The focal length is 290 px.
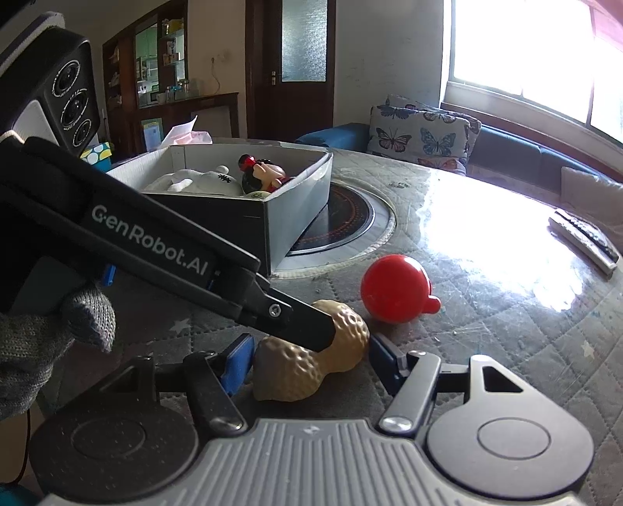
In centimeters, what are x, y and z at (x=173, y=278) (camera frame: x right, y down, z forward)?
(-3.4, 0.2, 6.5)

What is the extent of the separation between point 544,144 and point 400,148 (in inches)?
50.01

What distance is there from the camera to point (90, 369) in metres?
0.15

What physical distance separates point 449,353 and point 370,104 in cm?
198.0

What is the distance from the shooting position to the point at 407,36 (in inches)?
52.79

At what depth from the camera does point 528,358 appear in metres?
0.17

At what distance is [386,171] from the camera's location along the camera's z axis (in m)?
0.50

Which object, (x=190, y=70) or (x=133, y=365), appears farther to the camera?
(x=190, y=70)

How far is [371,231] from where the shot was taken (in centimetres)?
31.4

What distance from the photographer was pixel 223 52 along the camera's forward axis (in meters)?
1.94

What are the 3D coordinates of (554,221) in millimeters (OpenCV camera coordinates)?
(407, -81, 351)

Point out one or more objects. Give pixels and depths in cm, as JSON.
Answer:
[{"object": "cardboard box", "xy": [296, 202], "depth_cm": 25.4}, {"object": "round hob", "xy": [342, 218], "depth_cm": 33.9}, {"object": "peanut toy", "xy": [311, 362], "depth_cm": 12.4}, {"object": "red round toy", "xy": [397, 288], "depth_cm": 17.4}]

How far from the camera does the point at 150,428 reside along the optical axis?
0.05 m

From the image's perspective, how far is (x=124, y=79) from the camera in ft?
8.95

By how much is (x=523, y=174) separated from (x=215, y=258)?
6.177 feet

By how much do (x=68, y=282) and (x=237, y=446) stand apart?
0.09 meters

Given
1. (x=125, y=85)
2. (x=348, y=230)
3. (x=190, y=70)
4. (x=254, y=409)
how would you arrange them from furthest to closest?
(x=125, y=85) → (x=190, y=70) → (x=348, y=230) → (x=254, y=409)

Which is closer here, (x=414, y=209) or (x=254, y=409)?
(x=254, y=409)
